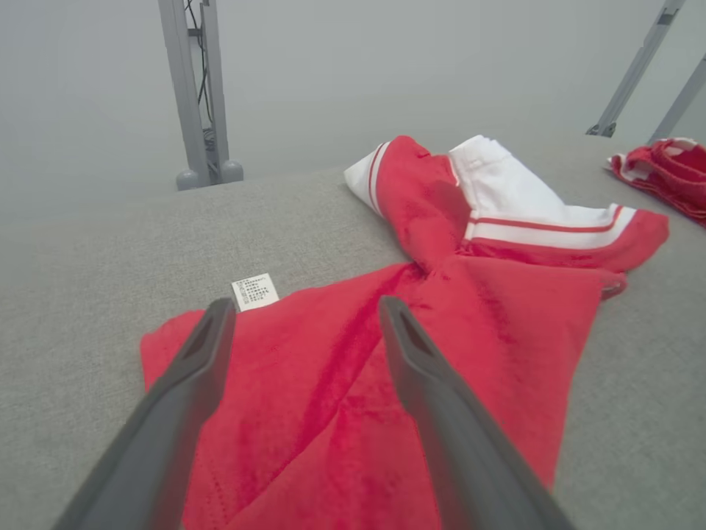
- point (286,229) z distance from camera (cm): 28
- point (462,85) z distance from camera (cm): 72
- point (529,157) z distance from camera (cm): 46
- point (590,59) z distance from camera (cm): 83
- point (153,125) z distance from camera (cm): 50
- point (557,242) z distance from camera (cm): 24
